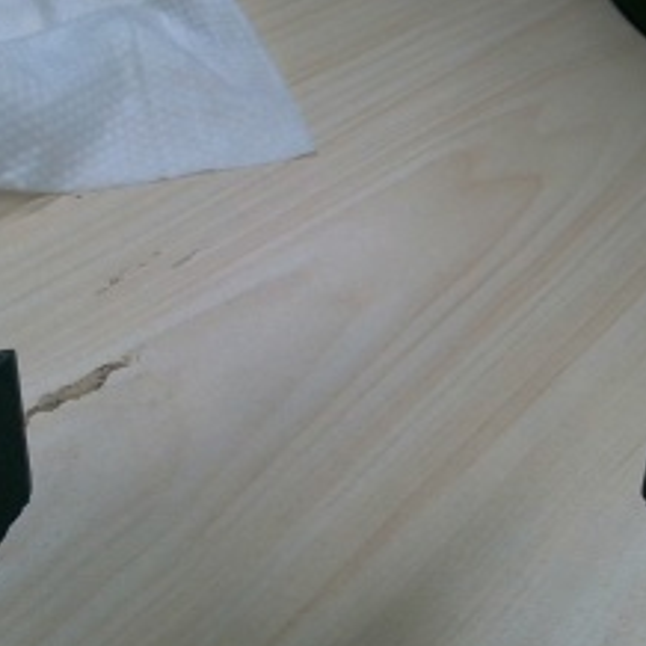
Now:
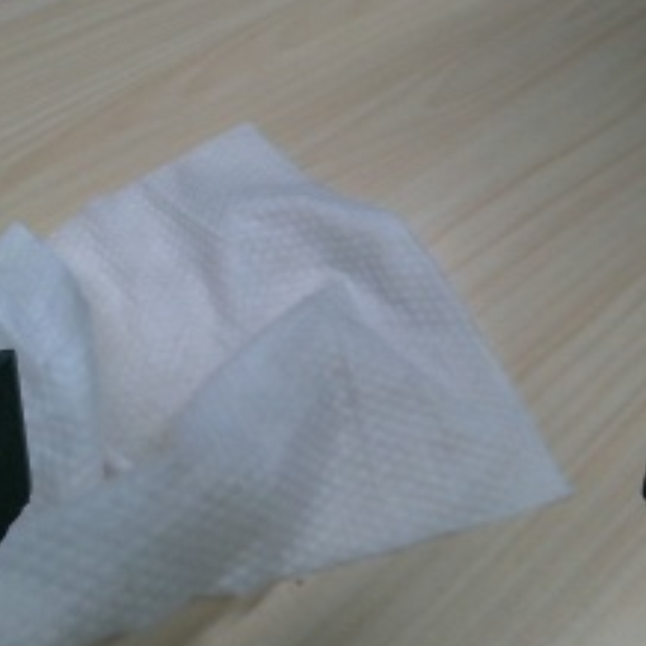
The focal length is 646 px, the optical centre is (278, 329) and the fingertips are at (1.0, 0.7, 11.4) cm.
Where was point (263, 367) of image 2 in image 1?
[63, 42]
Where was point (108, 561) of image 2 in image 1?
out of view
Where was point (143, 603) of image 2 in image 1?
out of view
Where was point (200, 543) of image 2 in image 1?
out of view
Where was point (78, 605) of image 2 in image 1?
out of view
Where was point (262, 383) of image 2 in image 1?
[57, 49]
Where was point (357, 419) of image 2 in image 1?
[141, 89]
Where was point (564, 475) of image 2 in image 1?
[314, 142]
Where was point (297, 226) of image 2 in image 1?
out of view
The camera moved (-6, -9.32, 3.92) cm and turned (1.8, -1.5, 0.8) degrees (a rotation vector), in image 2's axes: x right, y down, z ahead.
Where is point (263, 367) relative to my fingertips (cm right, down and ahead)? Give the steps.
In image 1: (63, 42)
Lens distortion: small
Corrected for the turn = (63, 42) rotated by (-1.8, 1.5, -0.8) degrees = (81, 71)
Shift in y = 71 − 367 = -296 px
Pixels from centre = 71 − 329 = -258 px
Depth = (focal length × move down − pixels from centre × move ahead) / shift = (646 × (-9.32) − (-258) × 3.92) / (-296) = (-6020.72 − (-1011.36)) / (-296) = -5009.36 / (-296) = 16.9 cm
Right of the camera = (x − centre x) × depth / focal length = (263 − 278) × 16.9 / 646 = -0.4 cm
Down from the camera = (y − centre y) × depth / focal length = (367 − 329) × 16.9 / 646 = 1.0 cm
From the fingertips = (right, down, depth) − fingertips = (-0.4, 1.0, 16.9) − (1.0, 0.7, 11.4) = (-1.4, 0.3, 5.5) cm
Would the fingertips close on that exact spot? no
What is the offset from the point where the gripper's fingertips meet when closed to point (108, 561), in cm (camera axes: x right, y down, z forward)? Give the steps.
In image 1: out of view, so can't triangulate
Depth by eye ≈ 12.6 cm
Right of the camera = (x − centre x) × depth / focal length = (108 − 278) × 12.6 / 646 = -3.3 cm
Down from the camera = (y − centre y) × depth / focal length = (561 − 329) × 12.6 / 646 = 4.5 cm
From the fingertips = (right, down, depth) − fingertips = (-3.3, 4.5, 12.6) − (1.0, 0.7, 11.4) = (-4.3, 3.8, 1.2) cm
Would the fingertips close on that exact spot? no
